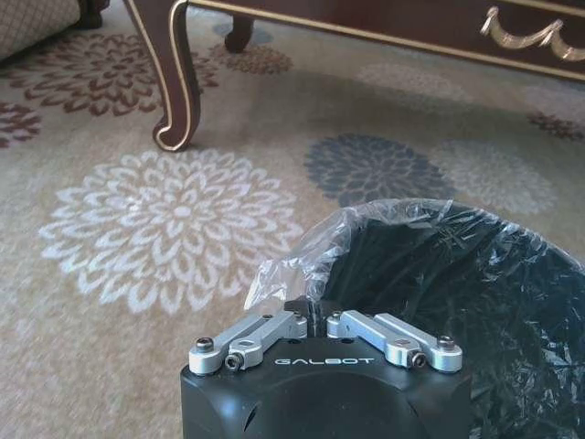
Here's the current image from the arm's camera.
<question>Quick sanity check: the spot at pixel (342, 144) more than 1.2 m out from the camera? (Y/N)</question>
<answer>N.</answer>
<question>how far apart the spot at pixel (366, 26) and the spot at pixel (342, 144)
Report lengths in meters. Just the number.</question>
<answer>0.361</answer>
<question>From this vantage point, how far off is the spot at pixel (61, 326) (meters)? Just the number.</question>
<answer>0.482</answer>
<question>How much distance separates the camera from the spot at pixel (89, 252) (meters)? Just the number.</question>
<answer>0.574</answer>
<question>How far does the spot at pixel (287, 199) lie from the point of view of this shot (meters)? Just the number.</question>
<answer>0.750</answer>
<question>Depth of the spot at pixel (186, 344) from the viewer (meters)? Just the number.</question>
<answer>0.493</answer>
